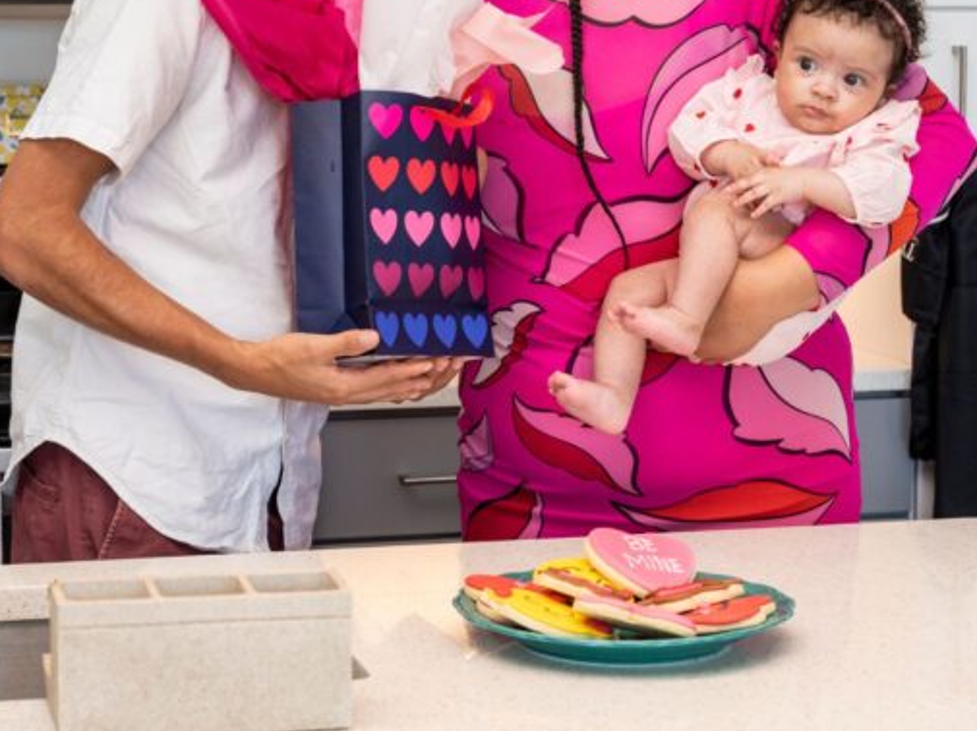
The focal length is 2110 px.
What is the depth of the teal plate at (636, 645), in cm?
145.5
